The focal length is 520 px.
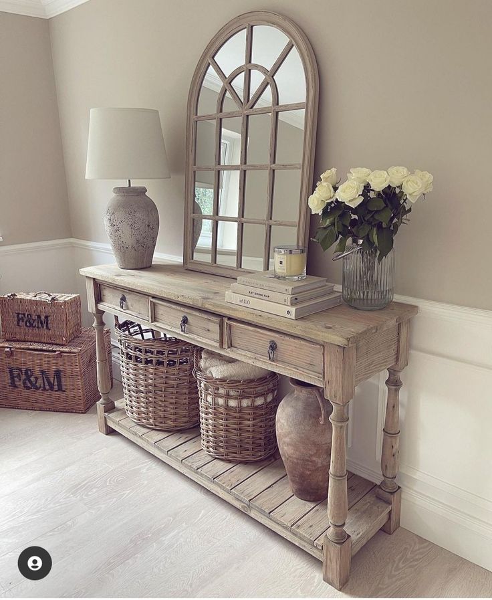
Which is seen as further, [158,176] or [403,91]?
[158,176]

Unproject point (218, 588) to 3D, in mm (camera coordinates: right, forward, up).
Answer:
(-87, 1663, -928)

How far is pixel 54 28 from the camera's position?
311 cm

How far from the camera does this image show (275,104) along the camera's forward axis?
197 centimetres

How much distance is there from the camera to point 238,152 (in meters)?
2.14

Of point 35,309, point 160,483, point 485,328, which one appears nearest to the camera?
point 485,328

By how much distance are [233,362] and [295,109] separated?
1003 millimetres

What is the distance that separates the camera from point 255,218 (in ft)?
6.89

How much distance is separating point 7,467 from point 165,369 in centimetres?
84

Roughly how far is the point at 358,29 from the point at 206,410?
1535 millimetres

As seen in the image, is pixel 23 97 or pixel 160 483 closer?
pixel 160 483

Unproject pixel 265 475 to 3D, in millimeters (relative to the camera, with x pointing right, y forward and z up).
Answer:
(78, 2059, -699)

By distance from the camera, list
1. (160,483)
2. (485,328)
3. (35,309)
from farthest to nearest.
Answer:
(35,309), (160,483), (485,328)

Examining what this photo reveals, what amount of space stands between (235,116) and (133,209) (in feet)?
1.95

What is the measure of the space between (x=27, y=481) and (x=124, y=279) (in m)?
0.97

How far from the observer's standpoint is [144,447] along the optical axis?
2354mm

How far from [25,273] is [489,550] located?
2.92 m

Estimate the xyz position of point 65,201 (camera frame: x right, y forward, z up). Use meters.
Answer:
(-1.19, 3.40, 0.65)

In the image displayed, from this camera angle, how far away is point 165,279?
216cm

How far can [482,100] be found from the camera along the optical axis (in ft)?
4.96

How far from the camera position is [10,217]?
10.5ft

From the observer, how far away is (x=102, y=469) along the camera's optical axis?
7.57 ft

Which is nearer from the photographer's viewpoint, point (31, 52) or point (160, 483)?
point (160, 483)
